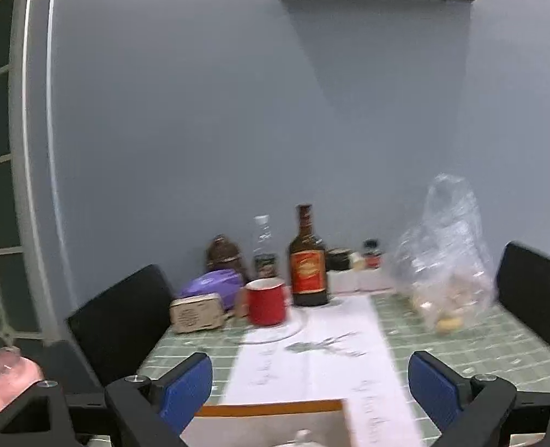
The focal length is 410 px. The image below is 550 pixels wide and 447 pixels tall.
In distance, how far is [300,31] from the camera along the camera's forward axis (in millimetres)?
1077

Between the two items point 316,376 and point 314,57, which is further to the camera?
point 314,57

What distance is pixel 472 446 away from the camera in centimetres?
6.2

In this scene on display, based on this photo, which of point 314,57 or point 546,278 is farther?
point 314,57

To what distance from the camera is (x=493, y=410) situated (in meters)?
0.07

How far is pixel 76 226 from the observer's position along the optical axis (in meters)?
1.21

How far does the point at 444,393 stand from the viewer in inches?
4.07

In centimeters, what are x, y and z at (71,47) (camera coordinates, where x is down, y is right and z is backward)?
(-58.4, -66.7, -112.2)

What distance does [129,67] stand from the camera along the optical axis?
1.12 meters

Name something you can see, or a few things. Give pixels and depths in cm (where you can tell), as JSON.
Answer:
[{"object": "dark bottle", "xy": [308, 261], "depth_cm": 98.9}, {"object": "orange-rimmed tray", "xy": [273, 430], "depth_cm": 40.7}, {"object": "clear plastic bag", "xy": [447, 252]}, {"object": "red mug", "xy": [265, 302], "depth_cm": 89.0}]

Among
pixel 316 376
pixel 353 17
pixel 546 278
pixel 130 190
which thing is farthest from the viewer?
pixel 130 190

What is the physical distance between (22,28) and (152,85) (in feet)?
1.93

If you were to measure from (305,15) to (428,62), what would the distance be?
1.245 ft

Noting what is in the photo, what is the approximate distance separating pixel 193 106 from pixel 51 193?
0.55 metres

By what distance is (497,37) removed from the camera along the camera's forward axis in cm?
103.3

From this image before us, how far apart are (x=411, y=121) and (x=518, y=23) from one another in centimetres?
52.5

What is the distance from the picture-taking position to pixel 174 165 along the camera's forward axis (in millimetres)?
1156

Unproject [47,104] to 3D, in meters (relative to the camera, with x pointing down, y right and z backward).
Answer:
(-0.401, -0.747, -1.144)
